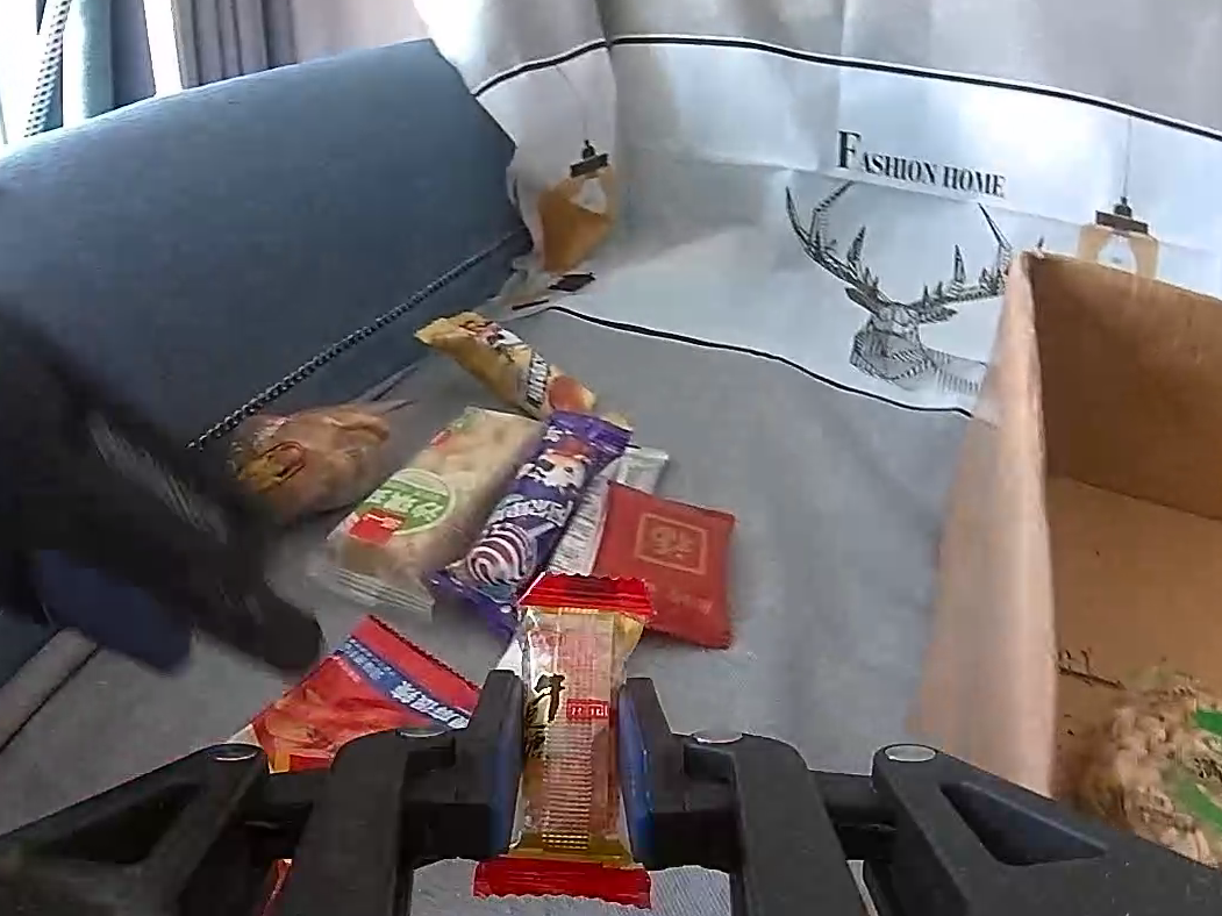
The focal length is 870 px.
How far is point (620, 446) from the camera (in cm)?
38.9
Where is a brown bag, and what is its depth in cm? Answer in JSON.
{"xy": [314, 456], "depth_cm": 34.8}
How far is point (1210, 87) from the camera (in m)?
0.451
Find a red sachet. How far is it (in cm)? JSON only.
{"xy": [674, 549], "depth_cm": 34.2}
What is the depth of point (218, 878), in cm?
6.9
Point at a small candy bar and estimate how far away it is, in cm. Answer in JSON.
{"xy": [576, 714], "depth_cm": 12.7}
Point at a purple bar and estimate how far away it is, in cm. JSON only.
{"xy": [535, 502], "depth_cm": 35.0}
